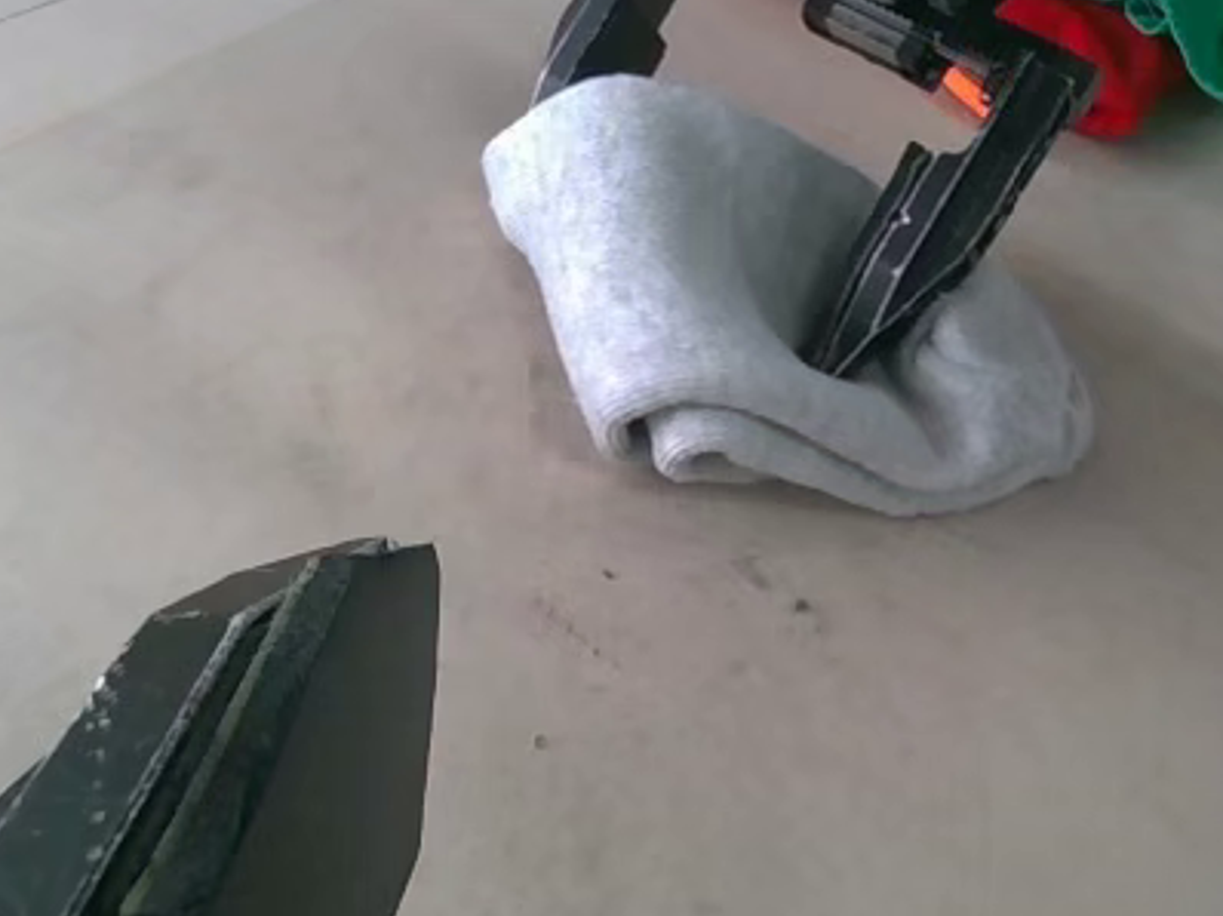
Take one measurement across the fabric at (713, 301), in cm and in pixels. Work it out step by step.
True span ≈ 12.2 cm
Edges: (488, 189), (1057, 474)
Span in pixels = √((1057 − 488)² + (474 − 189)²) = 636 px
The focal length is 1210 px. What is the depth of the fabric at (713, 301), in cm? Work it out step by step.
Distance from the camera = focal length × true span / span in pixels = 1210 × 12.2 / 636 = 23.2 cm
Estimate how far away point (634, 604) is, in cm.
19.0
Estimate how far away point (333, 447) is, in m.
0.193
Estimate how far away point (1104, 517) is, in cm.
23.0
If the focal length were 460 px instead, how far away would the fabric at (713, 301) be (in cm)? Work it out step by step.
Distance from the camera = focal length × true span / span in pixels = 460 × 12.2 / 636 = 8.8 cm
